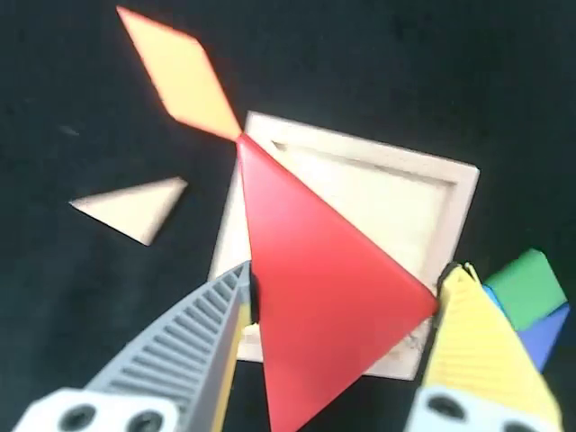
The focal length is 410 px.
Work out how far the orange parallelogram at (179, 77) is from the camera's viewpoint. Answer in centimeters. 18.0
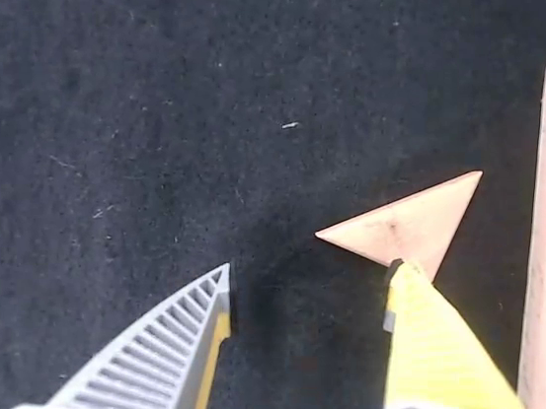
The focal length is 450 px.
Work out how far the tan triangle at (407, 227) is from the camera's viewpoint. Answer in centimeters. 12.6
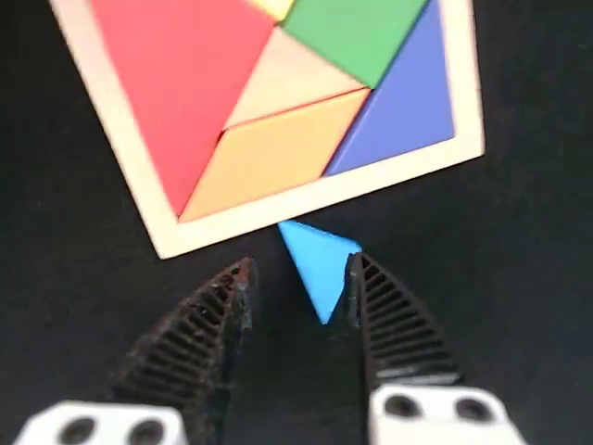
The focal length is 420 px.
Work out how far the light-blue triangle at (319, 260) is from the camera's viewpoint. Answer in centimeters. 16.1
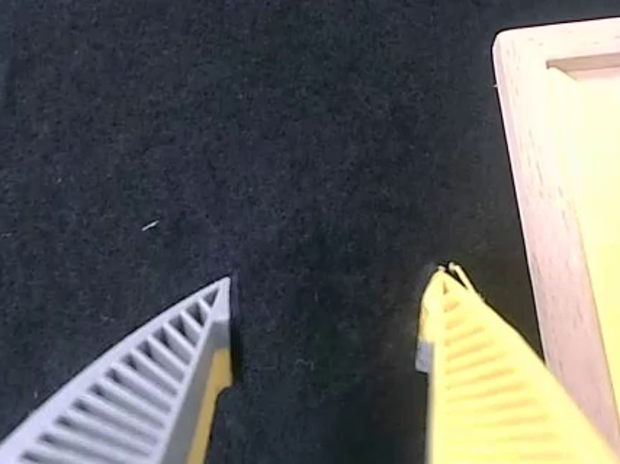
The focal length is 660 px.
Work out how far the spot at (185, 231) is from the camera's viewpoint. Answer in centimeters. 16.1
